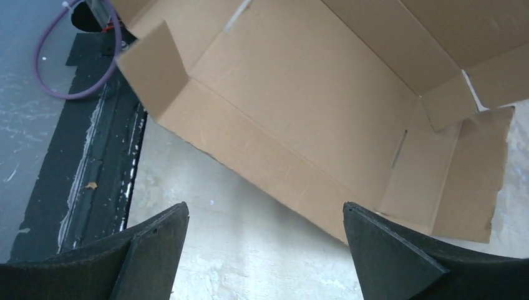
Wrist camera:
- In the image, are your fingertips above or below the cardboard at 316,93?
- Below.
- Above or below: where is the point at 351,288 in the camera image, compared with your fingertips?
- Below.
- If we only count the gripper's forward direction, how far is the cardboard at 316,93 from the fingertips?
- 180 mm.
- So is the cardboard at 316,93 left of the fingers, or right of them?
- Right.
